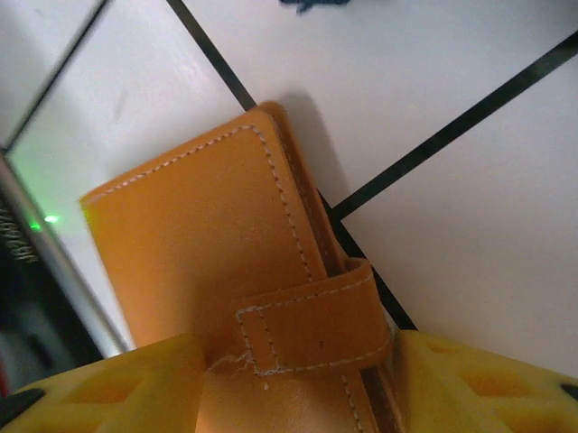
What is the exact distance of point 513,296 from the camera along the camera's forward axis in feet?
0.278

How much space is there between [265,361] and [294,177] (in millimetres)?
47

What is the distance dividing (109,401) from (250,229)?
48mm

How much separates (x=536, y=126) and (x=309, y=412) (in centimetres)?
8.7

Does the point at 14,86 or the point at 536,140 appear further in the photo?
the point at 14,86

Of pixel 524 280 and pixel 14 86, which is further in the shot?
pixel 14 86

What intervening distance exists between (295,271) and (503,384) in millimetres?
48

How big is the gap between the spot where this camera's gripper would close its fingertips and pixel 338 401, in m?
0.016

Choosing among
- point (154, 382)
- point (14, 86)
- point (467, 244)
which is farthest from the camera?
point (14, 86)

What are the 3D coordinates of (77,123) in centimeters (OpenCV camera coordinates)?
(-7.7, -3.6, 12.9)

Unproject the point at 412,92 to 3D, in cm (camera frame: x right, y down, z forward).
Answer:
(3.0, -3.1, 8.6)

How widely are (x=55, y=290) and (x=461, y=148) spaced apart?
6.30 inches

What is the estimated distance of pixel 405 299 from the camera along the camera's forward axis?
9.5cm

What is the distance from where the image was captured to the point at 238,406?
3.94 inches

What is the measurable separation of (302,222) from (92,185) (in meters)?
0.090

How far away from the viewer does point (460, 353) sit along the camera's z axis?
75 millimetres

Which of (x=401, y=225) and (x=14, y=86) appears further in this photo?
(x=14, y=86)

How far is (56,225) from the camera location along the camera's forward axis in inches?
5.64

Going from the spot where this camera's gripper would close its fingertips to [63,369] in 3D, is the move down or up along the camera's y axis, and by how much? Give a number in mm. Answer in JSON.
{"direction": "down", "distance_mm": 28}

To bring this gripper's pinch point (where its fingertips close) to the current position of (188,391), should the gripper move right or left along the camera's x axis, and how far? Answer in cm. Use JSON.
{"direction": "left", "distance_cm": 2.5}

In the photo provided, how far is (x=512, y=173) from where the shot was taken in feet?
0.265

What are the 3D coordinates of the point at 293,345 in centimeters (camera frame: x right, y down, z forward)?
(0.1, 3.0, 8.6)

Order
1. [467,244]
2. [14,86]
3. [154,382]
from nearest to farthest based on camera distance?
[154,382]
[467,244]
[14,86]

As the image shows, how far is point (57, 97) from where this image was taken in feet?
0.429

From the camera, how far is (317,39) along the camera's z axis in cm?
9.2

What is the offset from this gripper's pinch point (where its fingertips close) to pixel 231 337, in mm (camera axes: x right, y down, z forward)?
(-18, -2, 4)

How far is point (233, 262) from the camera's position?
0.093 m
